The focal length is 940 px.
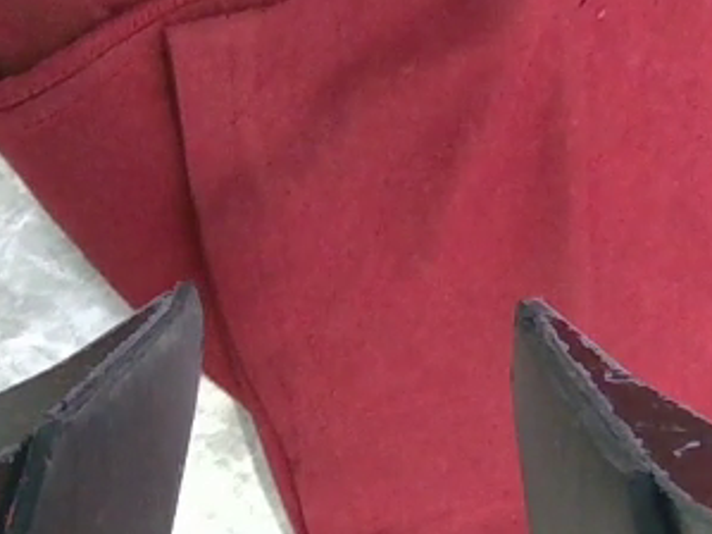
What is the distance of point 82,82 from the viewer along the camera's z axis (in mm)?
192

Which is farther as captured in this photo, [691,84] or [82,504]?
[691,84]

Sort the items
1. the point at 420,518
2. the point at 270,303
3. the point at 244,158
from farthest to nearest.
the point at 420,518 → the point at 270,303 → the point at 244,158

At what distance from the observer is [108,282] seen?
0.23 meters

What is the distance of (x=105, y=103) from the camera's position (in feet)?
0.66

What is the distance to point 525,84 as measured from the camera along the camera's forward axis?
263 mm

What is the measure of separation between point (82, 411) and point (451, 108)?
0.18m

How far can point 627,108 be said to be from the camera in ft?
0.97

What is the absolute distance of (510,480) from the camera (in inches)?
13.17

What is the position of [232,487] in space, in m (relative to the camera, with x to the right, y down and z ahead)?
(-0.037, 0.066, 0.285)

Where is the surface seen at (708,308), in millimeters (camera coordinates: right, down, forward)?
(136, 16, 355)

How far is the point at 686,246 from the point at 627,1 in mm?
101

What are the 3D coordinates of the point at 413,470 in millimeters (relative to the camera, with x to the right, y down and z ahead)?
(19, 65, 303)

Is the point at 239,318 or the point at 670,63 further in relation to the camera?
the point at 670,63

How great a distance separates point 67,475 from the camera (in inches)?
3.67

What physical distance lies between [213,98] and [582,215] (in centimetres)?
12.8

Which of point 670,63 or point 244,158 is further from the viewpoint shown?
point 670,63

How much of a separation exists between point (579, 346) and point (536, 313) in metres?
0.02

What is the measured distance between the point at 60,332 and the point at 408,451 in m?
0.12

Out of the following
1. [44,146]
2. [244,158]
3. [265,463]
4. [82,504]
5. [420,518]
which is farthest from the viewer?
[420,518]

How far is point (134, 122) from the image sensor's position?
210 millimetres

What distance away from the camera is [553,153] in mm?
281

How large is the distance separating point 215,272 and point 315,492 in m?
0.08
